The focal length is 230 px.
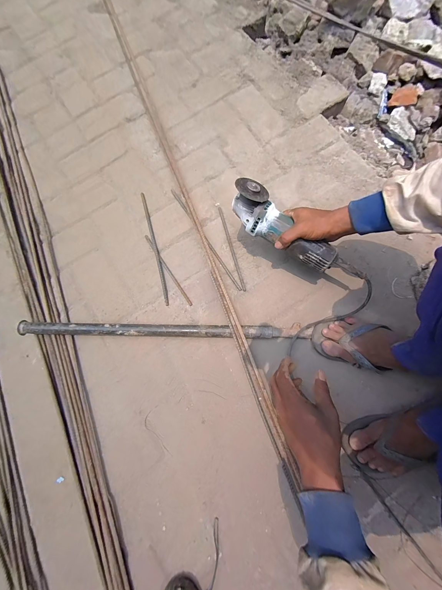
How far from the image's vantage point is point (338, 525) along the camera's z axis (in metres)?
0.24

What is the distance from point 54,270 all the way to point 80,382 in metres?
0.30

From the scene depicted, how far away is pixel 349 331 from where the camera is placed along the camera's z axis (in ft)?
1.64

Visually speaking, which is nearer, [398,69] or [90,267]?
[90,267]

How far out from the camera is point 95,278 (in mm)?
603

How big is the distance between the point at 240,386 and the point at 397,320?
39.5cm

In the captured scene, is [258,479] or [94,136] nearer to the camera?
[258,479]

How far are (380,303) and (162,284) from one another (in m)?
0.54

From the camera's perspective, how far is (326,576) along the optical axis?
0.21m

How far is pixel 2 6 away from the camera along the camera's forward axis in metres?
0.86

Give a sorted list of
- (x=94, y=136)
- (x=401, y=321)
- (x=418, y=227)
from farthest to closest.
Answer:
(x=94, y=136) → (x=401, y=321) → (x=418, y=227)

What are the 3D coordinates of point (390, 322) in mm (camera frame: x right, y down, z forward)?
(394, 65, 532)

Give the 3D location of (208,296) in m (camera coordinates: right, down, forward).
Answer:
(-0.030, 0.006, 0.582)

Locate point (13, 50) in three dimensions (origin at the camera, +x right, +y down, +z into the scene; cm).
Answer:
(-69.8, -82.2, 81.8)

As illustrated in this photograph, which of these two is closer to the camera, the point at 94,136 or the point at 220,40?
the point at 94,136

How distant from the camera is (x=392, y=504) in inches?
17.79

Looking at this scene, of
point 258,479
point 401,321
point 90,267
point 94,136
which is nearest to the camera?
point 258,479

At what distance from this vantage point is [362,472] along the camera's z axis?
466mm

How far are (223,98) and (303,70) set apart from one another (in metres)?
0.28

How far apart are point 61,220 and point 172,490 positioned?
725mm

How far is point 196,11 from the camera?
2.684 ft

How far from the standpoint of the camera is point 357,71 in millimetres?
794

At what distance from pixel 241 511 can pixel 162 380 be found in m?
0.31
